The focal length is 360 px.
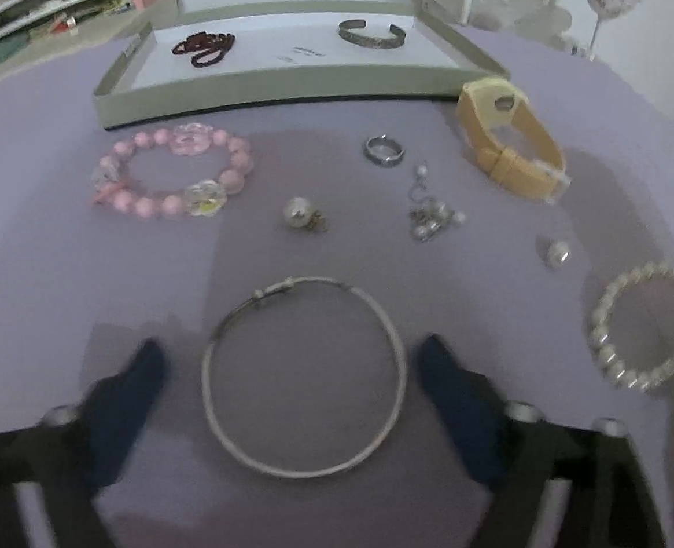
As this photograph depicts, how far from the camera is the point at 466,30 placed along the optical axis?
355 millimetres

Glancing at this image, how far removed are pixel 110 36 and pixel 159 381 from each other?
1.664ft

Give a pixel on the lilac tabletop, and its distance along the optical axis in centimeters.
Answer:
[6, 278], 12.0 centimeters

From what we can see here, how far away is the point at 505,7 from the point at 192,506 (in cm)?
73.0

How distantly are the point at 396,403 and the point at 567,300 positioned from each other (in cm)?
9.8

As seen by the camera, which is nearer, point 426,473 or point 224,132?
point 426,473

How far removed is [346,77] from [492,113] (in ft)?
0.319

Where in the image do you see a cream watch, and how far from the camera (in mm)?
[512,139], 212 mm

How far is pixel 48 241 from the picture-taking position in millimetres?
134

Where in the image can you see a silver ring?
(385, 150)

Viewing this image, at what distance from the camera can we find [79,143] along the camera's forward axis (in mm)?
179

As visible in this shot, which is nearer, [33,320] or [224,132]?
[33,320]

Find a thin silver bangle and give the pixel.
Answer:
[304,379]

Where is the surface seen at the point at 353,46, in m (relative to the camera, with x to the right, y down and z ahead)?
(0.020, -0.202, 0.272)

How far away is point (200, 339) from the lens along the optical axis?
0.393ft

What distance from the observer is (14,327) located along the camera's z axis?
10.8 centimetres

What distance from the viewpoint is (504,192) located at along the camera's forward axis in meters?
0.179

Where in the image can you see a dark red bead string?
(205, 46)

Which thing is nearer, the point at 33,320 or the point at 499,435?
the point at 499,435

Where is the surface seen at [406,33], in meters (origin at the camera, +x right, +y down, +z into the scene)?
(0.082, -0.250, 0.308)

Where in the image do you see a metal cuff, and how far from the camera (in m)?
(373,35), 0.294 m

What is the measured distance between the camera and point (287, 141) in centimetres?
18.5

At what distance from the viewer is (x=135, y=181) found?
0.159 metres
